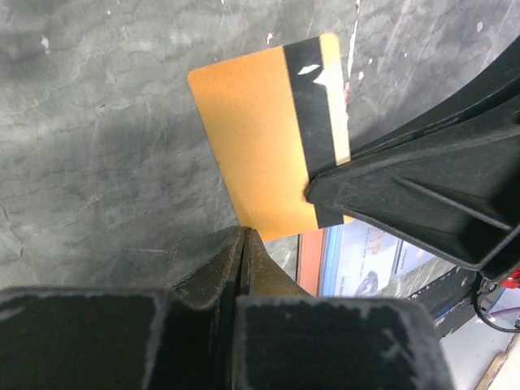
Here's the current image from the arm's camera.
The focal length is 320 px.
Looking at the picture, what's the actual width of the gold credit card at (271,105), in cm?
around 5.3 centimeters
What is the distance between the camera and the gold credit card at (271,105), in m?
around 0.117 meters
